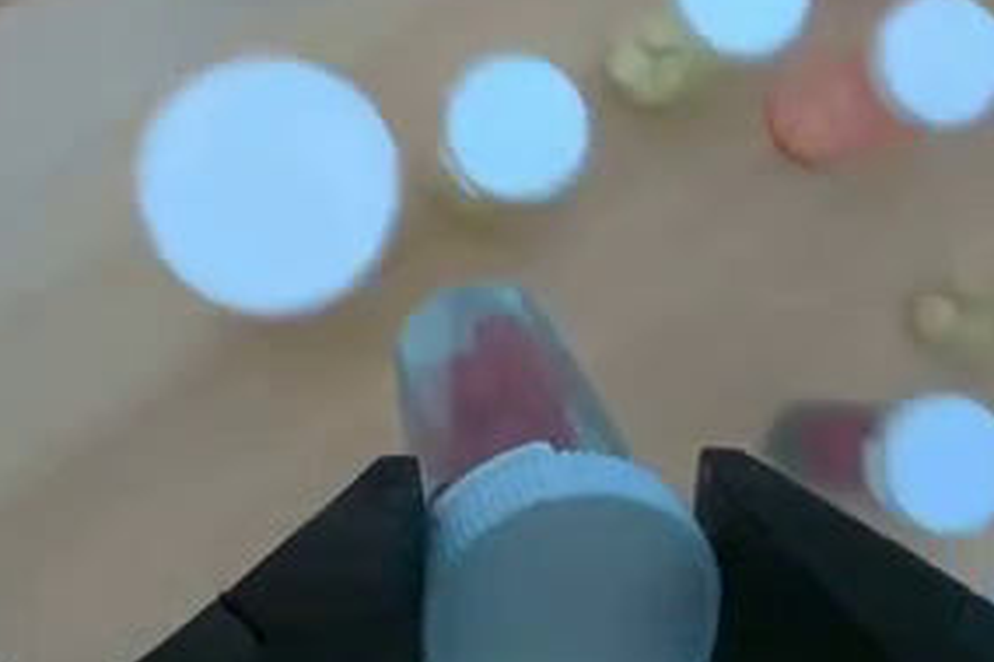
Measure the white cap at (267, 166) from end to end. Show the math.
Real size ≈ 4.4 cm
Endpoints: (267, 57), (267, 316)
Size in the image = 316 - 57 = 259 px
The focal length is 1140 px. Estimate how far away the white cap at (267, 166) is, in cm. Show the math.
Distance from the camera = focal length * real size / size in the image = 1140 * 4.4 / 259 = 19.4 cm
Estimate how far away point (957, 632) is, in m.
0.068
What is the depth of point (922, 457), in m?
0.215
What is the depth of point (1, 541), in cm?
26.4
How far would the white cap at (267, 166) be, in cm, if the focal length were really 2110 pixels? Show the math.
Distance from the camera = focal length * real size / size in the image = 2110 * 4.4 / 259 = 35.8 cm
